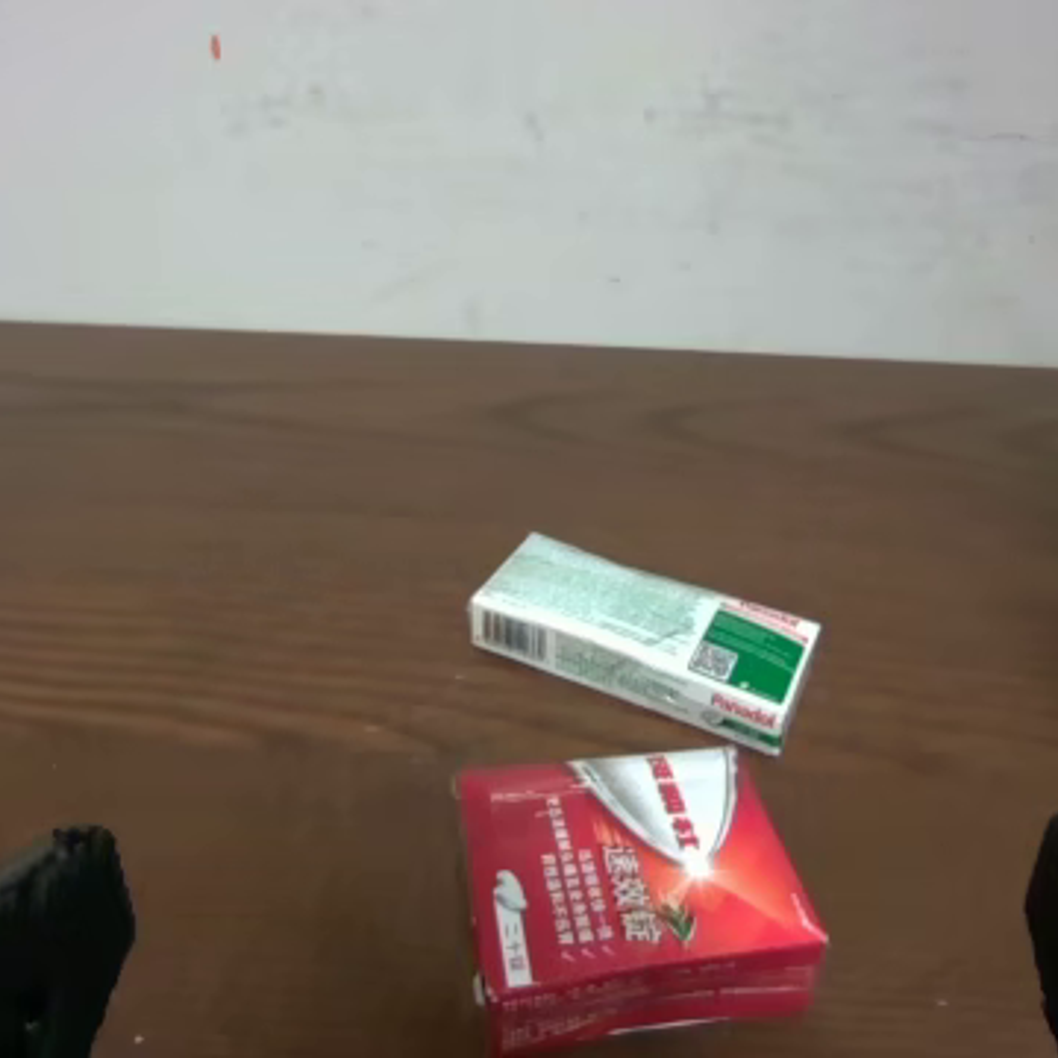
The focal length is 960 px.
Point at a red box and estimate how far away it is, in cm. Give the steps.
Location: (645, 921)
Edge pixels: (474, 914), (795, 878)
Size in pixels = √((795 - 474)² + (914 - 878)²) = 323 px
Real size ≈ 8.3 cm
Distance from the camera = focal length · real size / size in pixels = 960 · 8.3 / 323 = 24.7 cm
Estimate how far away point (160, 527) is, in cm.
42.9
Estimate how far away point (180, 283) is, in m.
0.59
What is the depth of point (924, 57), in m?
0.51
